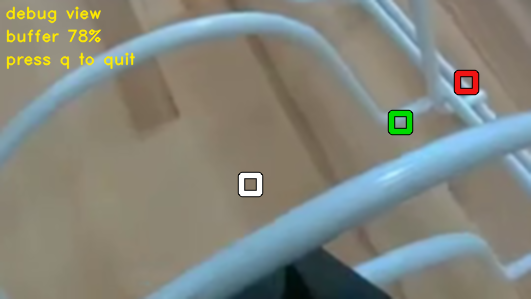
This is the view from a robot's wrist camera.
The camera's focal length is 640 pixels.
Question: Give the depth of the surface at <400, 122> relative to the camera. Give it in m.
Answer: The surface at <400, 122> lies at roughly 0.274 meters from the camera.

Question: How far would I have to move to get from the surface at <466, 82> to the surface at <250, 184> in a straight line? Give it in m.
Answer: The segment joining the surface at <466, 82> and the surface at <250, 184> has a length of 0.103 meters.

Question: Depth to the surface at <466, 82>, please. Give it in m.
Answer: From the look of it, the surface at <466, 82> is 0.277 meters from the camera.

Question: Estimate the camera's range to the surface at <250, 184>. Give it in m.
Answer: The photo places the surface at <250, 184> at a depth of 0.275 meters.

